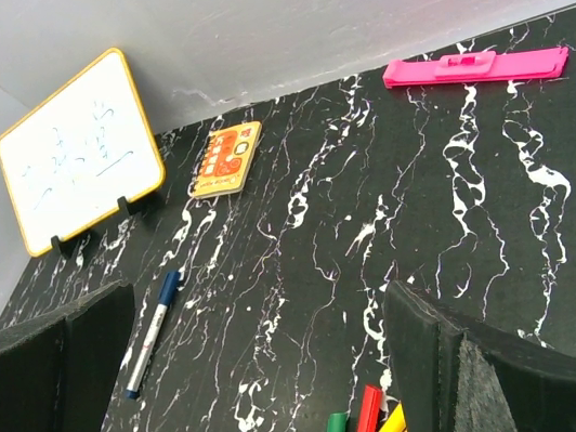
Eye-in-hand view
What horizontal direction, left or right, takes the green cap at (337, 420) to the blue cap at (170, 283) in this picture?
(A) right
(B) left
(B)

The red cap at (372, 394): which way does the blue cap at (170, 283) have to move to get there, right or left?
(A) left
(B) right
(B)

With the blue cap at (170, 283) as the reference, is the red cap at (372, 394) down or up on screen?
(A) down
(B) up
(A)

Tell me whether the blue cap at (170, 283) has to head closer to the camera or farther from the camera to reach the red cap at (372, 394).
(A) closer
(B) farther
(A)

